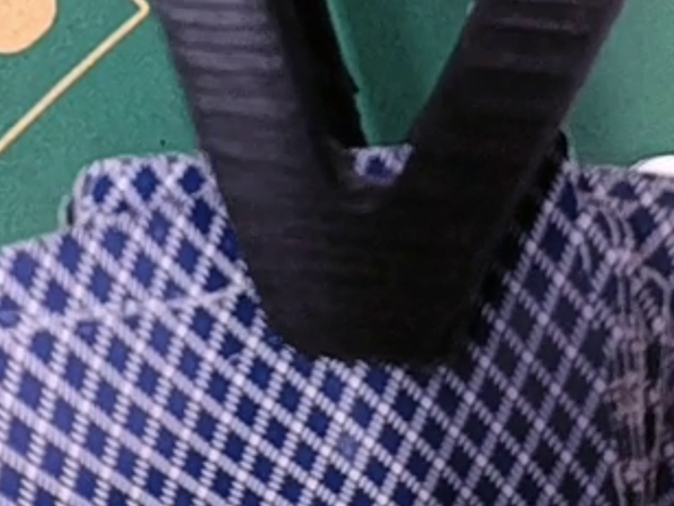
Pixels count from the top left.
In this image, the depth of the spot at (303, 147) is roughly 5.8 centimeters.
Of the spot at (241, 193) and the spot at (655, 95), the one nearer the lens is the spot at (241, 193).
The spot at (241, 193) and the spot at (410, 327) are 1.8 centimeters apart.
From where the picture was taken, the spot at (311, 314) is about 6.3 centimeters away.
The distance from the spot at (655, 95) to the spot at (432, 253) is 15.0 centimeters.
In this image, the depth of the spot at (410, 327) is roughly 6.2 centimeters.
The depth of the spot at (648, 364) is 6.1 centimeters.
